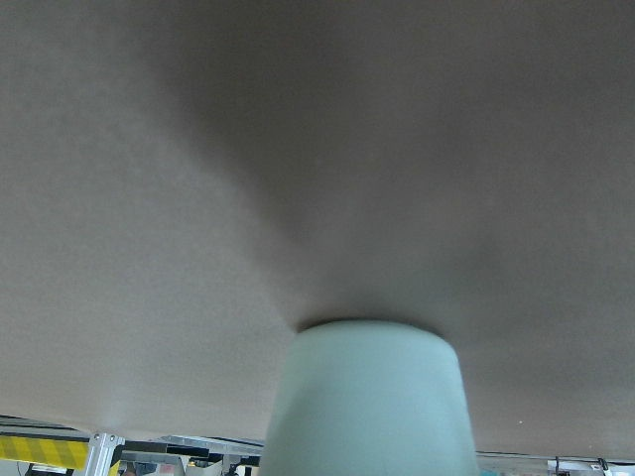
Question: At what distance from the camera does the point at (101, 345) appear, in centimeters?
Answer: It's about 21 cm away.

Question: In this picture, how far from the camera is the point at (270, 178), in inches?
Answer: The point at (270, 178) sits about 3 in away.

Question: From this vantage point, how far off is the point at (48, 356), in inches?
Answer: I'd say 9 in.

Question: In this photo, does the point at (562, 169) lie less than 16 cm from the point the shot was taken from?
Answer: yep

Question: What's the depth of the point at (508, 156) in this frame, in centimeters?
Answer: The depth is 7 cm.

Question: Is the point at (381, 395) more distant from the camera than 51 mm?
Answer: yep

